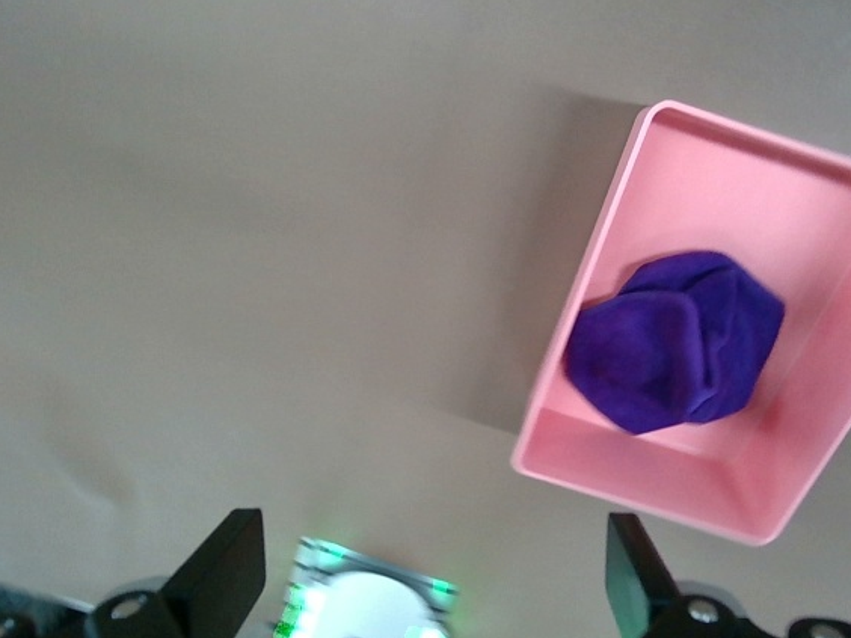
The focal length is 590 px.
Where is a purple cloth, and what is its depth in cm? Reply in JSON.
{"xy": [681, 341], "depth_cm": 50.2}
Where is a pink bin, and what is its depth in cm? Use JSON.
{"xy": [839, 205], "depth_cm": 48.2}
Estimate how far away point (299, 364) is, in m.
0.606
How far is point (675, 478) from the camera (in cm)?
54.9
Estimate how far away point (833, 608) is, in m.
0.650
